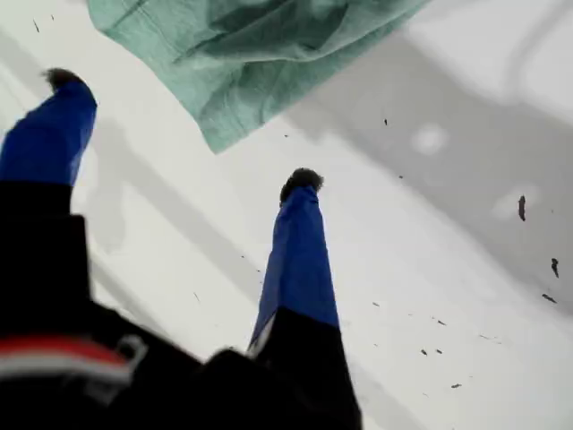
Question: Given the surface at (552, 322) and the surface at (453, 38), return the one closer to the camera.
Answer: the surface at (453, 38)

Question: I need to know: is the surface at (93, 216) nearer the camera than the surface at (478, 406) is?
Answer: nope

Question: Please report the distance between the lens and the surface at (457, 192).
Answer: about 0.200 m

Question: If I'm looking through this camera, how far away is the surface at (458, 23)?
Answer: about 0.165 m

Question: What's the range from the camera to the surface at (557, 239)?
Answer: about 0.189 m

